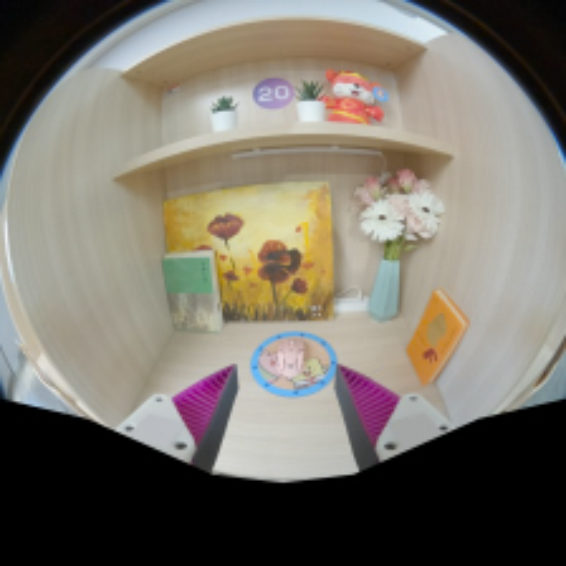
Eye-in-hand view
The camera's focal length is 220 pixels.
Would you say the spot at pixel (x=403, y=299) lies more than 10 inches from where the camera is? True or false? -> true
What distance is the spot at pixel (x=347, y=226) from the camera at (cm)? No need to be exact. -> Close to 63 centimetres.
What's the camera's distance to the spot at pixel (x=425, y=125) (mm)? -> Looks like 341 millimetres.
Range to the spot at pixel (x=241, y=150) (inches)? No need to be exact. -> About 19 inches.
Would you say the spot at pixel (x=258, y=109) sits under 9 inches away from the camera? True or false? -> false
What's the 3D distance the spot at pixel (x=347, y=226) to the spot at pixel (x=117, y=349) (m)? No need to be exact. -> I get 0.71 metres.
